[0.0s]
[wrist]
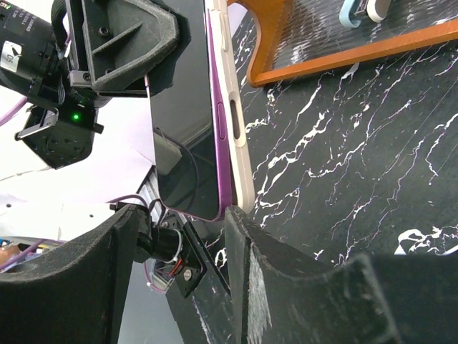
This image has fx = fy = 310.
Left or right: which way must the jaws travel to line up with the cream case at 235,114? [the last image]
Relative to my fingers, the cream case at 235,114 is on my right.

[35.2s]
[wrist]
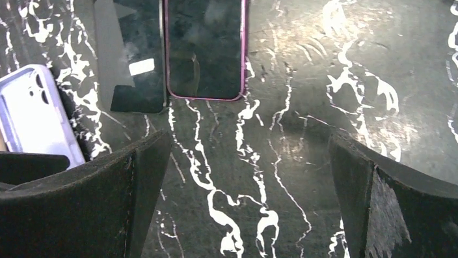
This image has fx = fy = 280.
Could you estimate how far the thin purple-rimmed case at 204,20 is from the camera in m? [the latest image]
Looking through the camera, the thin purple-rimmed case at 204,20 is about 0.237 meters away.

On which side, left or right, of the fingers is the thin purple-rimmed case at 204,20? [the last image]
The thin purple-rimmed case at 204,20 is positioned to the gripper's left.

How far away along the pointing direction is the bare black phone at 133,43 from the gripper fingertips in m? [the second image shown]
Depth-wise, along the approach, the bare black phone at 133,43 lies in front of the fingers by 0.127 meters.

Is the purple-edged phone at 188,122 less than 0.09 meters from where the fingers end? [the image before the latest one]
Yes

